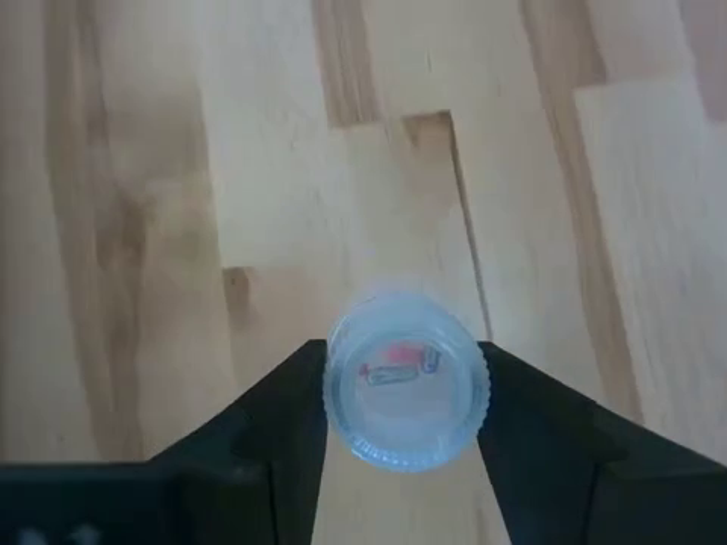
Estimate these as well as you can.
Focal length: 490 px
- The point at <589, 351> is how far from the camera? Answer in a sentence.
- Measured from the camera, the point at <589, 351> is 16.5cm away.
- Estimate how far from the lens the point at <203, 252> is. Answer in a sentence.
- Along the camera's viewing axis, the point at <203, 252> is 17.2cm out.
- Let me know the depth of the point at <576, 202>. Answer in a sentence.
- The camera's distance to the point at <576, 202> comes out to 17.1cm.
